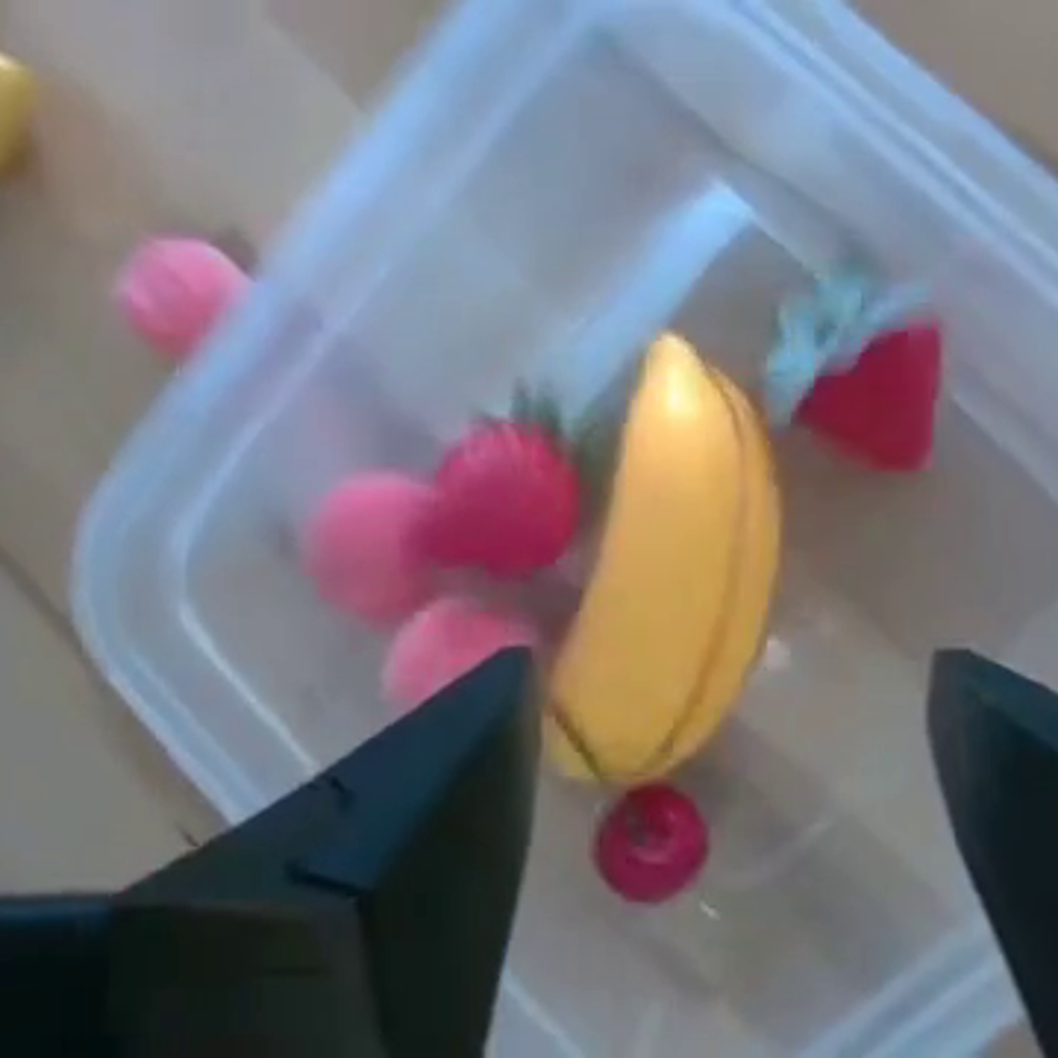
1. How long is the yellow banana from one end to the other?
8.6 cm.
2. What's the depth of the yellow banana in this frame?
19.0 cm.
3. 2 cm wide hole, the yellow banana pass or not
No.
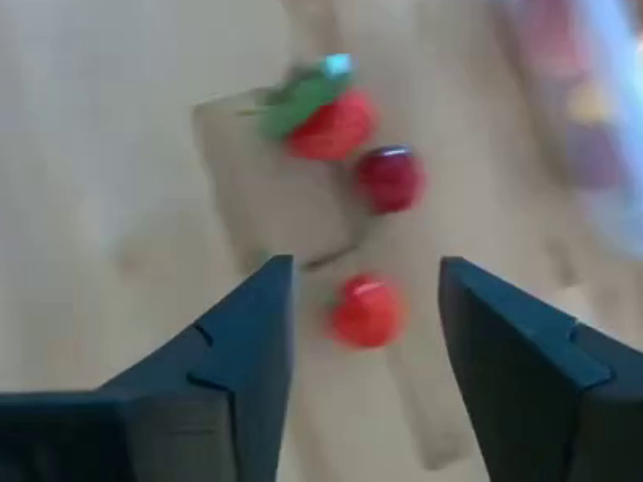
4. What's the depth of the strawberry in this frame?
17.4 cm.
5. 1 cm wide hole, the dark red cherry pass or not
No.
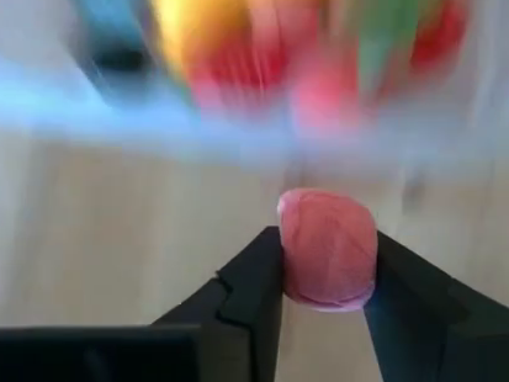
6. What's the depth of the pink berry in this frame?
8.8 cm.
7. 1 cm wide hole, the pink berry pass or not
No.
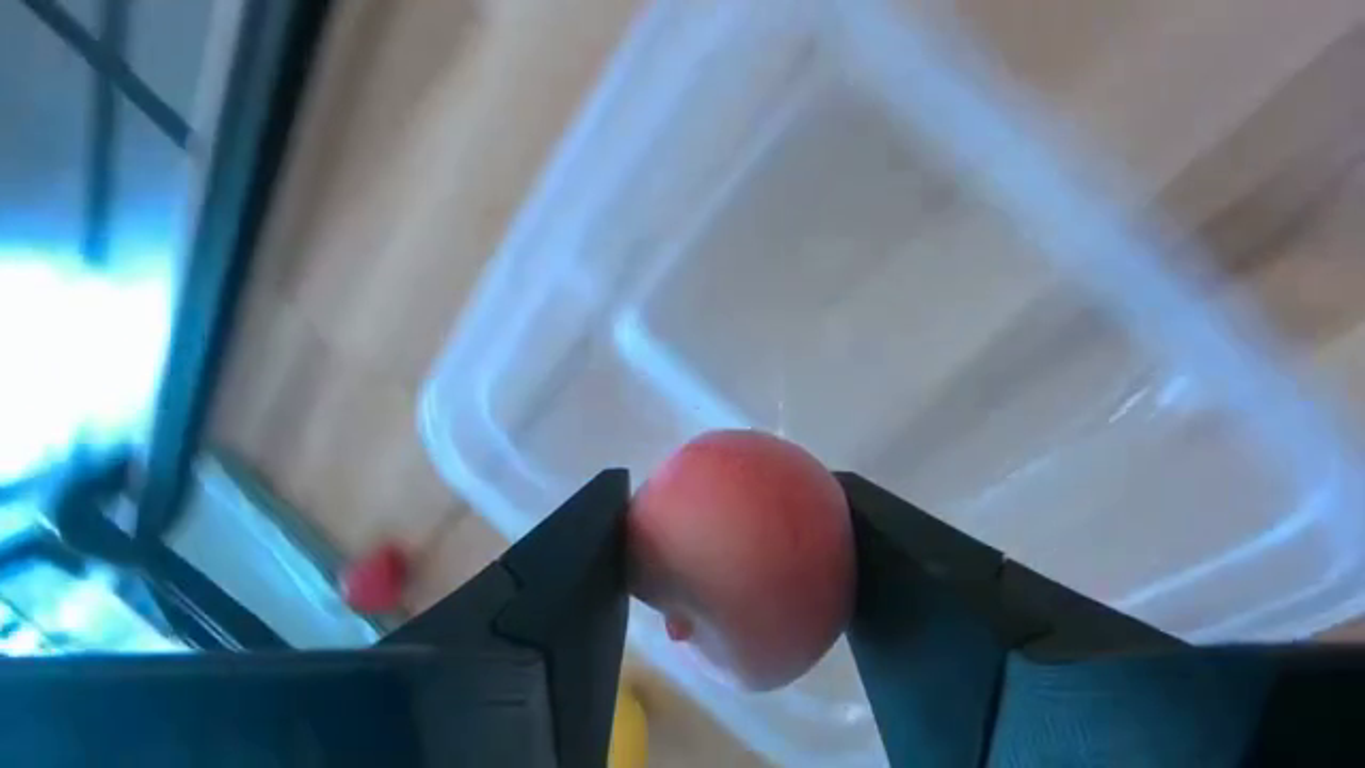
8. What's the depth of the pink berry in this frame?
8.4 cm.
